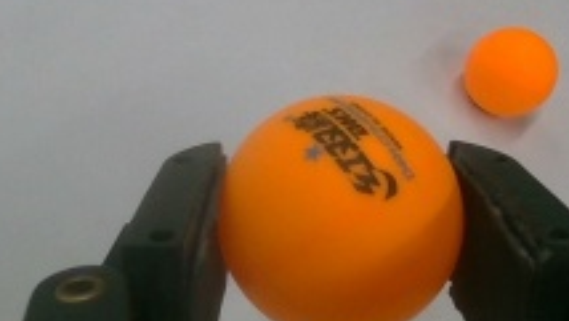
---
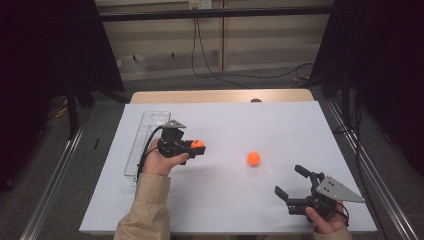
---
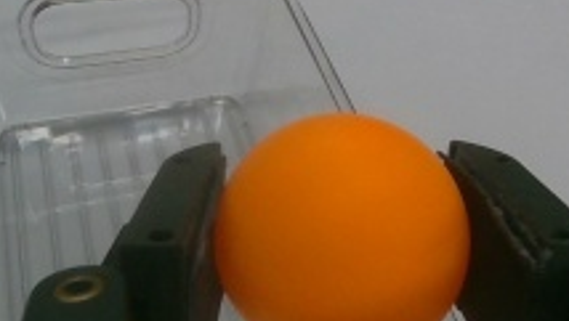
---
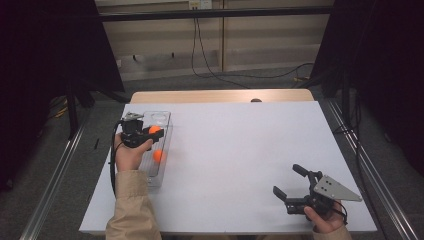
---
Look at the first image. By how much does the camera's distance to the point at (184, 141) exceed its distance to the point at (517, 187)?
The offset in depth of the point at (184, 141) relative to the point at (517, 187) is 138 mm.
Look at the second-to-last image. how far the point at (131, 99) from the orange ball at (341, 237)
A straight line from the point at (131, 99) to the orange ball at (341, 237) would be 177 mm long.
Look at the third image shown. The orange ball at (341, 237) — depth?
The range from the camera to the orange ball at (341, 237) is 68 mm.
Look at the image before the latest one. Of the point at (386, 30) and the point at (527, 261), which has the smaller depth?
Comparing the point at (386, 30) and the point at (527, 261), the smaller distance from the camera belongs to the point at (527, 261).
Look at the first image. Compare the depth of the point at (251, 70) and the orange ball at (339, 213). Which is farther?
Comparing the orange ball at (339, 213) and the point at (251, 70), the more distant object is the point at (251, 70).
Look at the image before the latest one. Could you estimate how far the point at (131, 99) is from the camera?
Relative to the camera, the point at (131, 99) sits at a depth of 228 mm.
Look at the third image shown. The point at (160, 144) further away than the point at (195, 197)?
Yep.
